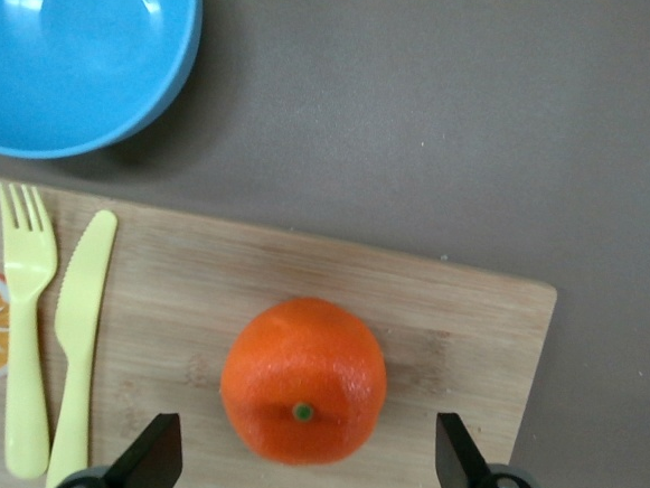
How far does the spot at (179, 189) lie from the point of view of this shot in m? 0.232 meters
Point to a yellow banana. can't see any yellow banana
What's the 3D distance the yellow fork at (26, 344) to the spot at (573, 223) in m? 0.296 meters
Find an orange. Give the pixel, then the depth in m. (302, 381), 0.172 meters
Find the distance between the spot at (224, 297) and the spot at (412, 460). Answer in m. 0.136 meters
